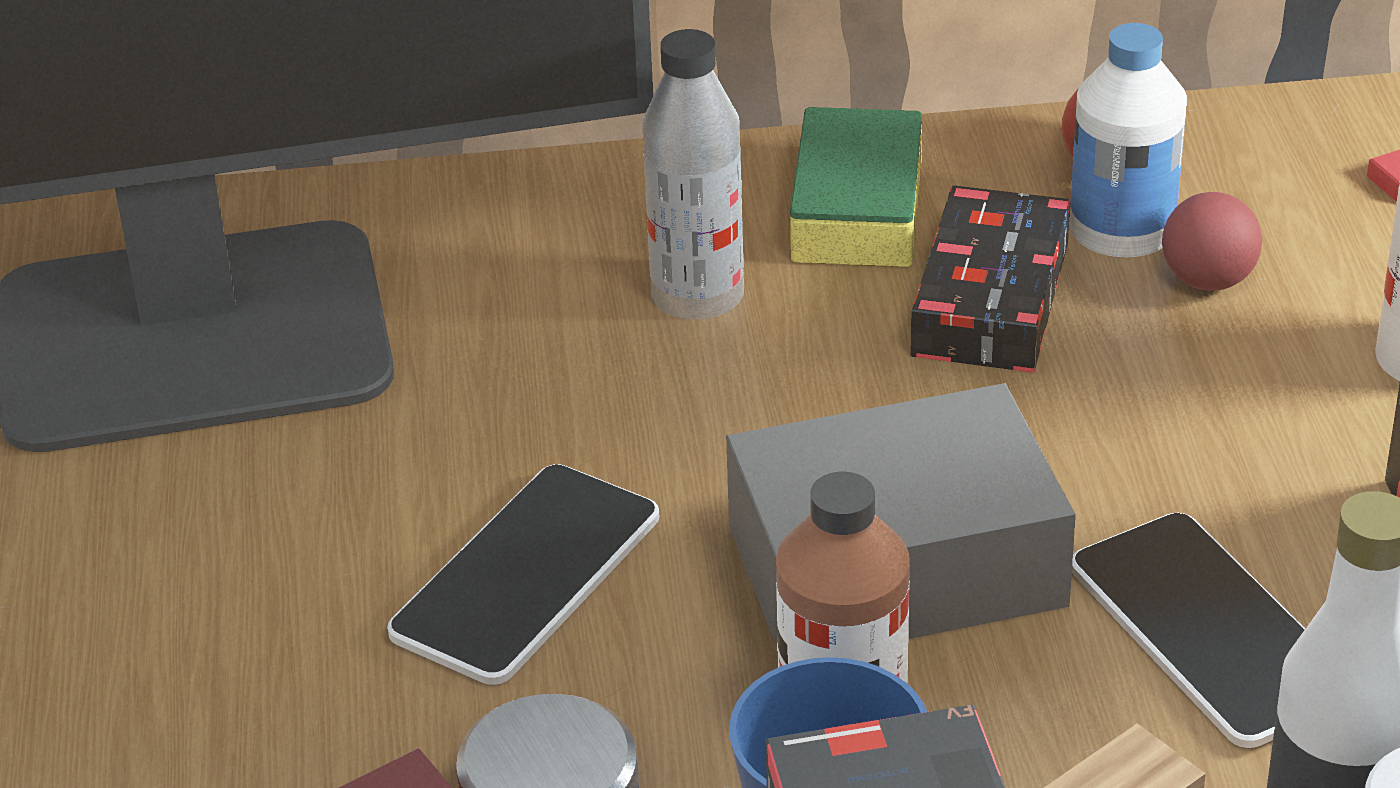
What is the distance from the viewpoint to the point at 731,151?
1638mm

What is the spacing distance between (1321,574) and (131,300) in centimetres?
69.4

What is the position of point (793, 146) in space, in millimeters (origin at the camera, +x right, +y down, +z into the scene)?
(58, -154, 1831)

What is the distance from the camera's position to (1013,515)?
1462mm

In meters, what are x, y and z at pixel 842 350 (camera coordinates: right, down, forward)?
(0.081, -0.025, 1.672)

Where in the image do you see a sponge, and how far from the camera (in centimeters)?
[856, 187], 172.8 centimeters

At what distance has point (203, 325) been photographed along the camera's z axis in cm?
169.2

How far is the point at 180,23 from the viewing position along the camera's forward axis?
1565mm

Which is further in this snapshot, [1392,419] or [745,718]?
[1392,419]

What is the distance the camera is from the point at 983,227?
1702 millimetres

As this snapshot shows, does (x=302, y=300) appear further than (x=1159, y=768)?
Yes

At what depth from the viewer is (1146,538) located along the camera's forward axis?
1.53m

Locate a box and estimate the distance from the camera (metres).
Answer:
(990,279), 1.663 metres

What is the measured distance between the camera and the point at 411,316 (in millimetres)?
1709

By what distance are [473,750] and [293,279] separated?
0.43m

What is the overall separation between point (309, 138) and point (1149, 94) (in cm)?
47.4

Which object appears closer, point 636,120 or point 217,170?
point 217,170

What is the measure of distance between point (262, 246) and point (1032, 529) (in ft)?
1.76

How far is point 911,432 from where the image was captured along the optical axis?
1.51 meters
